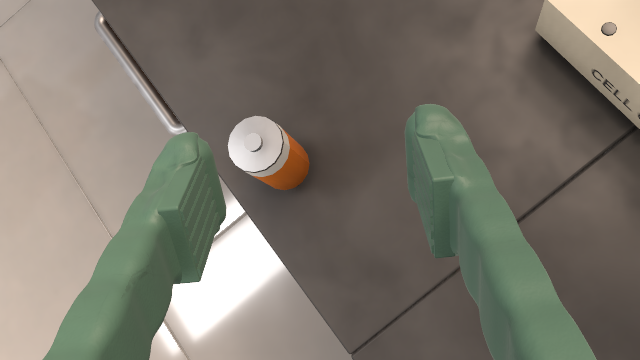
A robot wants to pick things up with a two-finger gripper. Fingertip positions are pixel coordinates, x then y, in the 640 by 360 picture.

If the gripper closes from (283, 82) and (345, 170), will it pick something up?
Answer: No

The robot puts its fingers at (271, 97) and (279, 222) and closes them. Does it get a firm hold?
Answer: Yes

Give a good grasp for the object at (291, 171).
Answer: [[246, 197], [303, 118]]

